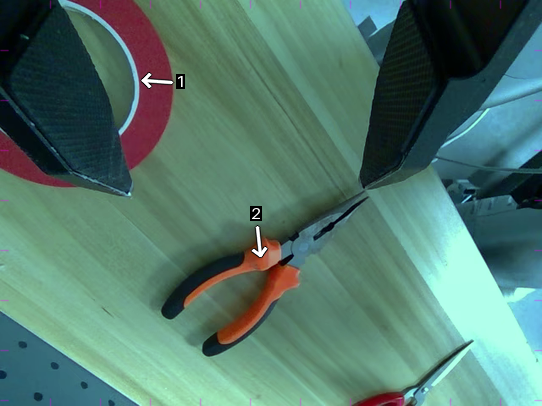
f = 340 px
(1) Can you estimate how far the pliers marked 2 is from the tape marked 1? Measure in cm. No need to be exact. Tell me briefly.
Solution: Straight line: 13 cm.
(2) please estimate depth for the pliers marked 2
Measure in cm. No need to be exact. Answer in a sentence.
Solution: The depth is 22 cm.
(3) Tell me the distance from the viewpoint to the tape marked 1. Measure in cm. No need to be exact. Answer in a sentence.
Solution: It's about 18 cm away.
